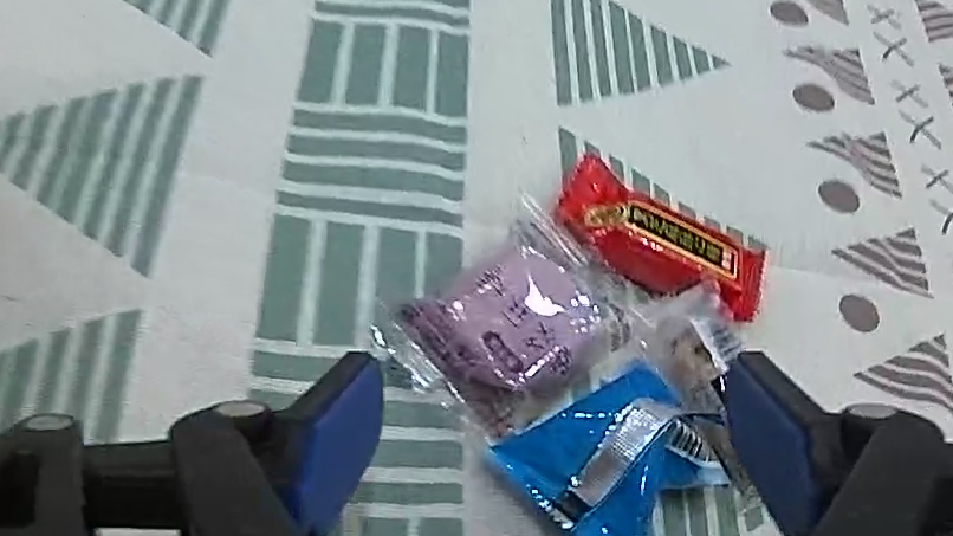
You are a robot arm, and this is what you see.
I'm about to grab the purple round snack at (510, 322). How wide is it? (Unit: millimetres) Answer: My estimate is 41 mm.
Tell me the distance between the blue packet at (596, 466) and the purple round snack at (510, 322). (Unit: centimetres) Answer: Approximately 4.1 cm.
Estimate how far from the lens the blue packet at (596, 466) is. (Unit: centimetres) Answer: About 19.0 cm from the camera.
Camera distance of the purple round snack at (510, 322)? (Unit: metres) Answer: Maybe 0.210 m.
